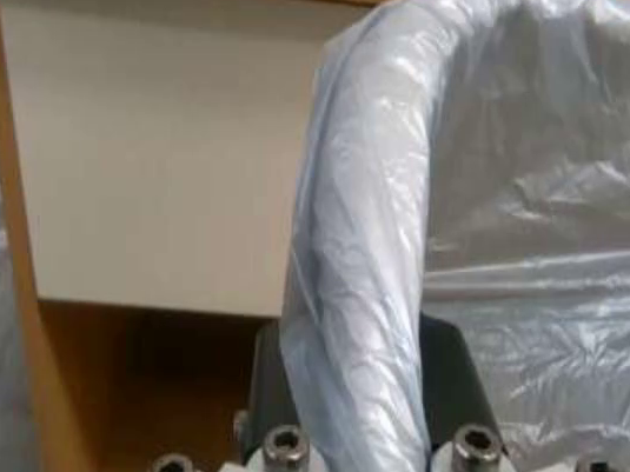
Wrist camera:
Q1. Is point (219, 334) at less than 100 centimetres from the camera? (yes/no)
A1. Yes.

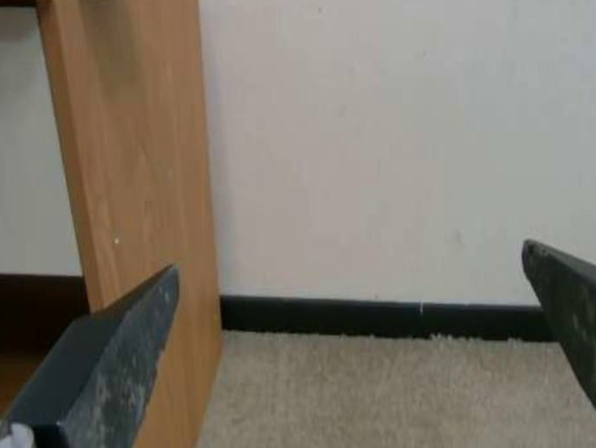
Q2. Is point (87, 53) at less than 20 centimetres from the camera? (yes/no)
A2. No.

